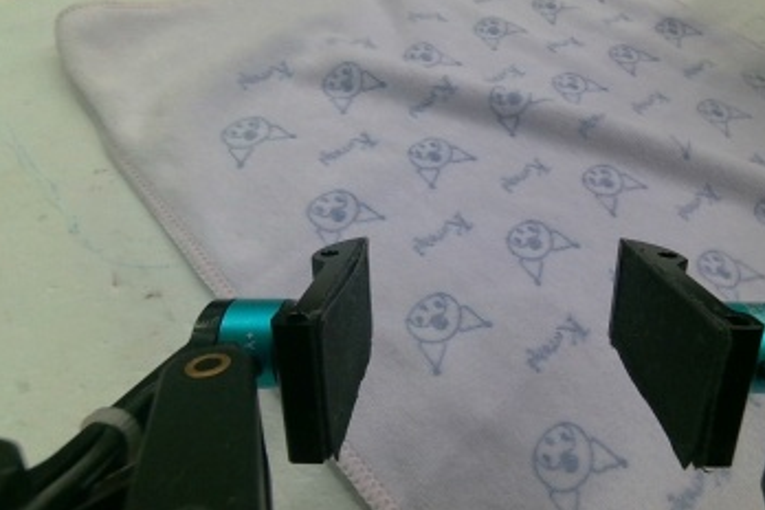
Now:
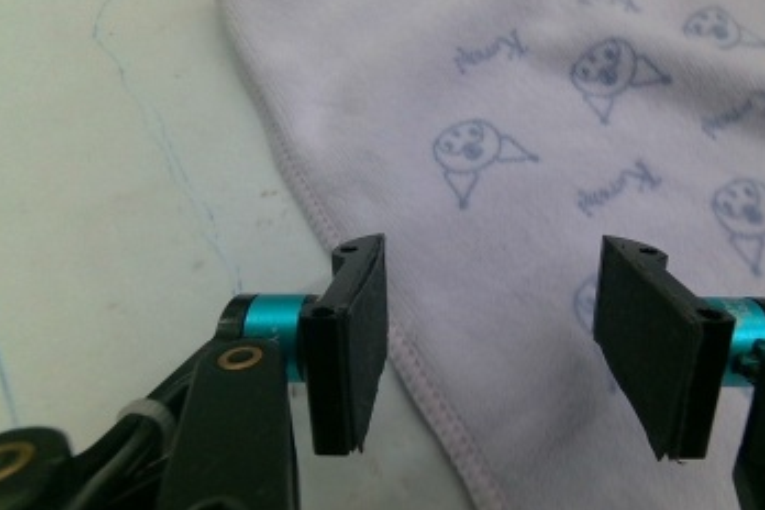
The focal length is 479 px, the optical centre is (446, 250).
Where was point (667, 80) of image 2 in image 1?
[383, 84]
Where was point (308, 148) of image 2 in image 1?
[129, 141]
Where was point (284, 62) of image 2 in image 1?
[111, 89]
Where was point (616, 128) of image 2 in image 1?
[351, 116]
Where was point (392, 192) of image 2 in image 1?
[190, 162]
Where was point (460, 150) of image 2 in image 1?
[241, 135]
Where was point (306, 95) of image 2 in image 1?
[128, 109]
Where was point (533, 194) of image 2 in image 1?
[289, 156]
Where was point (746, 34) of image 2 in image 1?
[445, 58]
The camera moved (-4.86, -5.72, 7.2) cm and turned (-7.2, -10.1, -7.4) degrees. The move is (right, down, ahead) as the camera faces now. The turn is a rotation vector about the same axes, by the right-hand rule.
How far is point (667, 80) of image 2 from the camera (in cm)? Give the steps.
In image 1: (383, 84)
Lens distortion: small
With the camera's turn undone = (383, 84) rotated by (7.2, 10.1, 7.4) degrees = (494, 12)
Disparity in x = 494 - 667 = -173 px
Pixels from centre = 494 - 446 = 48 px
Depth = (focal length * move right - pixels from centre * move ahead) / disparity = (479 * (-4.86) - 48 * 7.2) / (-173) = (-2327.94 - 345.6) / (-173) = -2673.54 / (-173) = 15.5 cm
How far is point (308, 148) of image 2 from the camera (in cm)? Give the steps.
In image 1: (129, 141)
Lens distortion: small
With the camera's turn undone = (129, 141) rotated by (7.2, 10.1, 7.4) degrees = (248, 55)
Disparity in y = 55 - 148 = -93 px
Pixels from centre = 55 - 250 = -195 px
Depth = (focal length * move down - pixels from centre * move ahead) / disparity = (479 * (-5.72) - (-195) * 7.2) / (-93) = (-2739.88 - (-1404)) / (-93) = -1335.88 / (-93) = 14.4 cm
